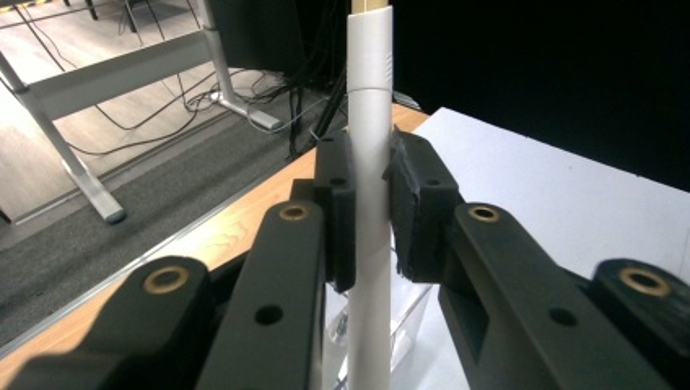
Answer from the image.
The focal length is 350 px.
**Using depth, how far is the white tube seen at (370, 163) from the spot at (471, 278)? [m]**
around 0.047 meters

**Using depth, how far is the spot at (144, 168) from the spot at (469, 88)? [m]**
around 1.292 meters

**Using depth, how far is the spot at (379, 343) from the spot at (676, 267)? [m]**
around 0.348 meters

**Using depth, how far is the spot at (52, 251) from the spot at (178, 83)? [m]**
around 1.182 meters

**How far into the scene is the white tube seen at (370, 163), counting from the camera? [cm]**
around 10.5 centimeters

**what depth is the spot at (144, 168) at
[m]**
around 1.452 meters

